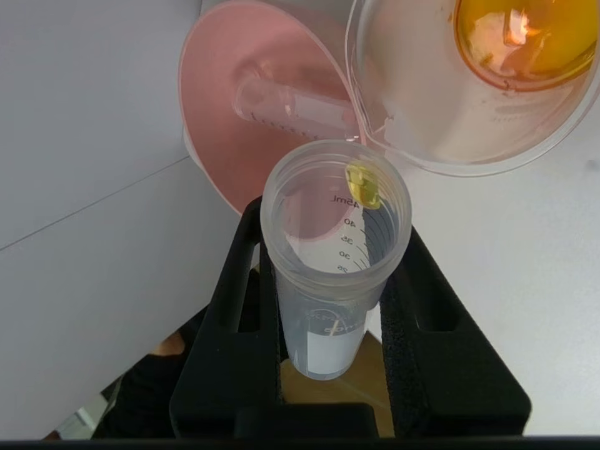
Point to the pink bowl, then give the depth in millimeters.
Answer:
(232, 125), 303 millimeters

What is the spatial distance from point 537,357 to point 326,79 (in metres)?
0.248

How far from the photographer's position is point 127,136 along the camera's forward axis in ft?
1.194

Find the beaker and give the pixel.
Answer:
(482,88)

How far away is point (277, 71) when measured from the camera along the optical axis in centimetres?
28.3

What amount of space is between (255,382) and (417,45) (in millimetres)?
224

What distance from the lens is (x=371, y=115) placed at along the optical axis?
0.162 m

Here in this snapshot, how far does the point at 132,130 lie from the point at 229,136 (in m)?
0.117

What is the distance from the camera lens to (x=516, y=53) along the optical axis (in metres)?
0.202

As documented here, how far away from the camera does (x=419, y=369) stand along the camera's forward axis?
0.071 metres

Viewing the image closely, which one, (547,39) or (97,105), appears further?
(97,105)

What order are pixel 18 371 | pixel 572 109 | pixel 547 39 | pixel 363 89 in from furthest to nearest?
1. pixel 18 371
2. pixel 547 39
3. pixel 363 89
4. pixel 572 109

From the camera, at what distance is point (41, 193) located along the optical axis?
13.09 inches

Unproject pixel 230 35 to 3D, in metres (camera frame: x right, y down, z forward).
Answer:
(-0.044, -0.120, 0.252)

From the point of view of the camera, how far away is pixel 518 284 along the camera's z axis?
273 mm

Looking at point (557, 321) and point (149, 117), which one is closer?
point (557, 321)

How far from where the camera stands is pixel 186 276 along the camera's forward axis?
682 mm

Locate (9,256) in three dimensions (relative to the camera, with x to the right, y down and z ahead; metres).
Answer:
(-0.263, 0.029, 0.355)

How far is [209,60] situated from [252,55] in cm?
3.1
